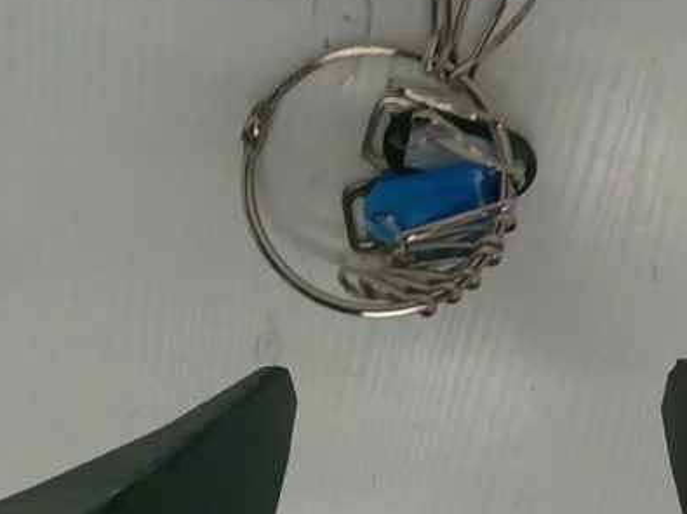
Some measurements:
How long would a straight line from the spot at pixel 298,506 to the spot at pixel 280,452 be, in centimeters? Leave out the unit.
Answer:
14.8
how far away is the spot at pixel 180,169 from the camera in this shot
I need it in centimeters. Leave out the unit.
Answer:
25.2
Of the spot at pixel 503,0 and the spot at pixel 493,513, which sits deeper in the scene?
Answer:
spot at pixel 493,513
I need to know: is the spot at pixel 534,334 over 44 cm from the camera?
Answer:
No.
